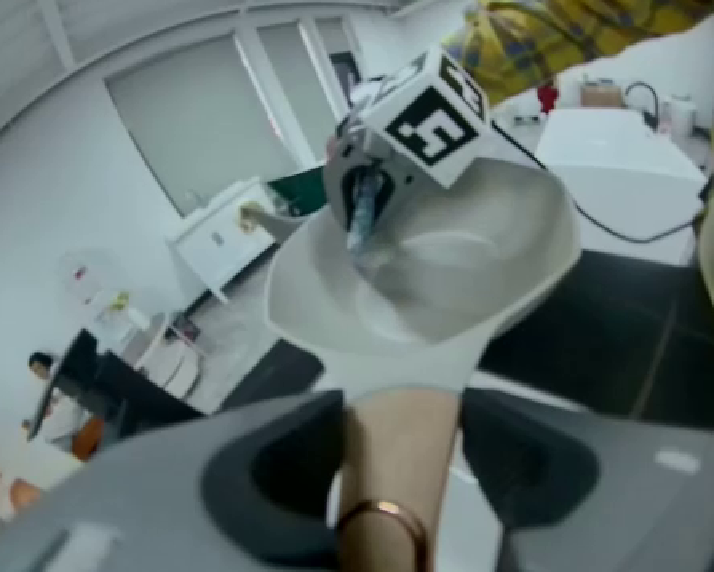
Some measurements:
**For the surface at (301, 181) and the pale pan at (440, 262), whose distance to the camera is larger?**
The surface at (301, 181) is further.

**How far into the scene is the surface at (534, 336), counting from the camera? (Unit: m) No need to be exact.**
I'd estimate 0.18 metres.

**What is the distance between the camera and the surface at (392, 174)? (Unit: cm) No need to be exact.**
Somewhere near 23 centimetres.

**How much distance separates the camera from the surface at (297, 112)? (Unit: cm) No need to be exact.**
Roughly 267 centimetres.

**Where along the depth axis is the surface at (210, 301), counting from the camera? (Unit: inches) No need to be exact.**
96 inches, roughly.

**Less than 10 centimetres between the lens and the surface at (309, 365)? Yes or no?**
no

